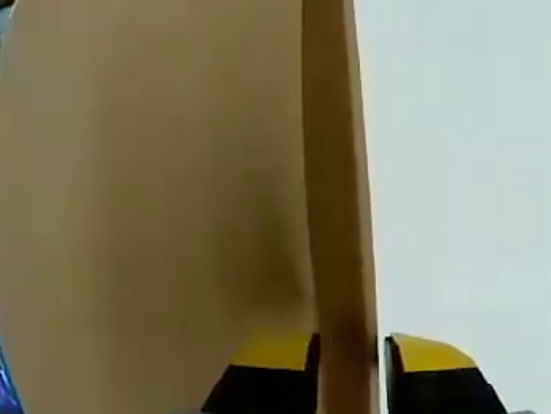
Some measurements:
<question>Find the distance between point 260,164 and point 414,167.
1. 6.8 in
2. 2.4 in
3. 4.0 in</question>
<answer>3.</answer>
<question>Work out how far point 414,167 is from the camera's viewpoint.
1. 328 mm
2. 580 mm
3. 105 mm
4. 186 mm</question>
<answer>4.</answer>
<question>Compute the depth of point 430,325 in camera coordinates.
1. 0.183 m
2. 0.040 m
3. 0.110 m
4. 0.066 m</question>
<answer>1.</answer>
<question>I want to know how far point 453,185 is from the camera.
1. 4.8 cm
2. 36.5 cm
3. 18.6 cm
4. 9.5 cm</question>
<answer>3.</answer>
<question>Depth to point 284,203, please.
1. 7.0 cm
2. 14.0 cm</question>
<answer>2.</answer>
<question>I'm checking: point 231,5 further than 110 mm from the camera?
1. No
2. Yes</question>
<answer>2.</answer>
